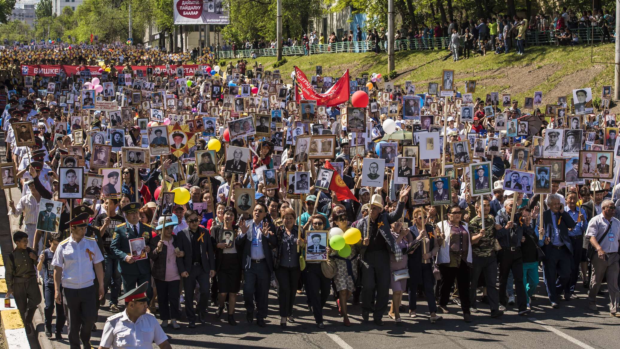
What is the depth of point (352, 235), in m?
8.85
